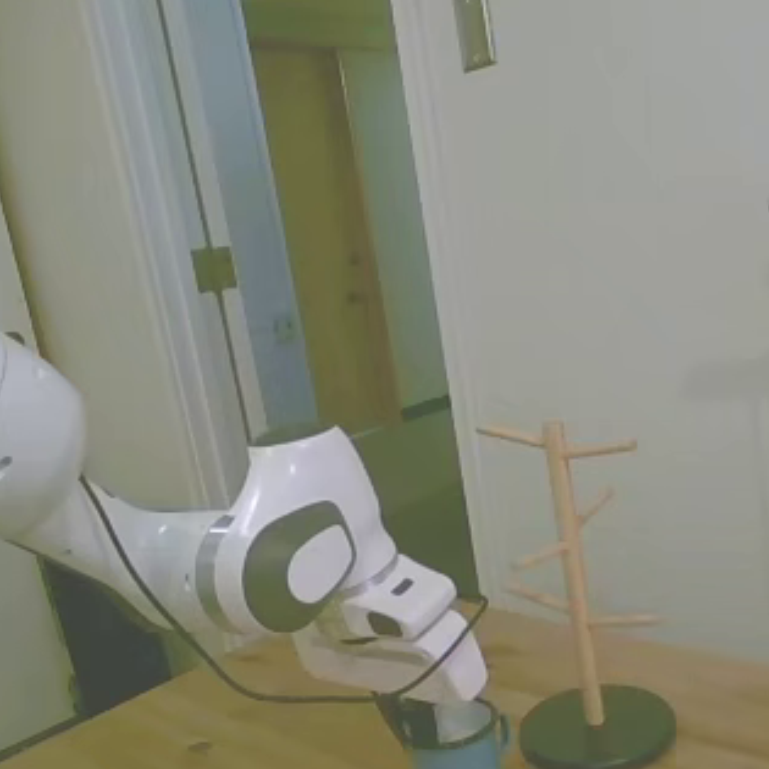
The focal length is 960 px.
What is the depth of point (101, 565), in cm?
69.2
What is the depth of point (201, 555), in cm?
69.1
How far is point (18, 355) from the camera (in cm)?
51.9
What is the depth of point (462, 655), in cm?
78.2
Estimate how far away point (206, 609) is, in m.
0.695
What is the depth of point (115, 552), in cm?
70.1
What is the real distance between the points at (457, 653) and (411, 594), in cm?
6.1
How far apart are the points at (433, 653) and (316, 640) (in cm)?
15.9
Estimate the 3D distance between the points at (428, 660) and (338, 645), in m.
0.112
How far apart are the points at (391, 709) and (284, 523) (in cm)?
25.8
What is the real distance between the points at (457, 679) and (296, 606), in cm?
15.9
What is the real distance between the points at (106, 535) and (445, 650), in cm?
27.0
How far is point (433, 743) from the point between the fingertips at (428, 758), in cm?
2.1
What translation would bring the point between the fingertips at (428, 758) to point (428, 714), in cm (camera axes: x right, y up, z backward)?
0.3, 4.8, 2.7
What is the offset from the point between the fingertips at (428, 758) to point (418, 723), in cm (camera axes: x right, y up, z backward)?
-0.5, 4.2, 3.8
